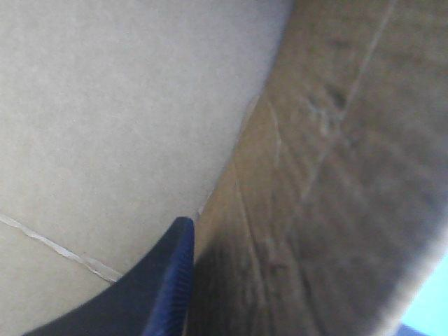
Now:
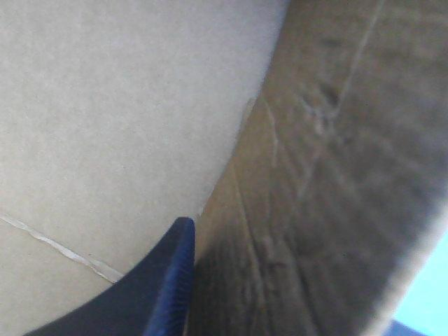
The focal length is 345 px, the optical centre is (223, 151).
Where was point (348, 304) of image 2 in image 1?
on the gripper
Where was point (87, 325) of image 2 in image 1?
on the gripper
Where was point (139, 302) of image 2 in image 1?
on the gripper
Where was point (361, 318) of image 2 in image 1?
on the gripper
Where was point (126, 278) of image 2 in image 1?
on the gripper
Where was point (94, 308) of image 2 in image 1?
on the gripper
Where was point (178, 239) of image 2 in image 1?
on the gripper
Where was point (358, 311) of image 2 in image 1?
on the gripper
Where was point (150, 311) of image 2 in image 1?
on the gripper
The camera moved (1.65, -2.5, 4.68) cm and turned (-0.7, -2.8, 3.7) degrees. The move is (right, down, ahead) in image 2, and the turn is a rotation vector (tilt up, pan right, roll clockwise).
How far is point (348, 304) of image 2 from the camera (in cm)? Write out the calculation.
In image 1: it moves with the camera, so can't triangulate
Depth ≈ 6.6 cm
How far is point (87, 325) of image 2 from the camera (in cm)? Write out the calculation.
In image 1: it moves with the camera, so can't triangulate
Depth ≈ 6.0 cm
